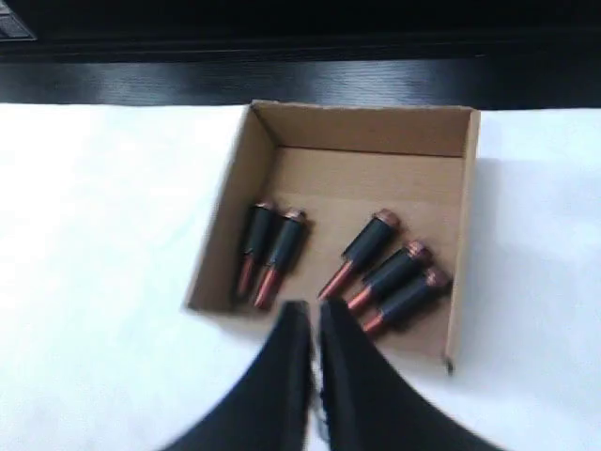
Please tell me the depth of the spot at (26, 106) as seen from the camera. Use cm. Roughly 46.1 centimeters.
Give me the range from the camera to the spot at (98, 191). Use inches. The camera is 15.2 inches from the spot at (98, 191).
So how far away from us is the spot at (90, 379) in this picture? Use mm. 307 millimeters or so.
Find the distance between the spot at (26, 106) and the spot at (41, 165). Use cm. Roughly 8.7 centimeters.
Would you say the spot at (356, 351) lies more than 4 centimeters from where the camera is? Yes
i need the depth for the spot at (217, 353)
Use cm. 29.6 centimeters, roughly.
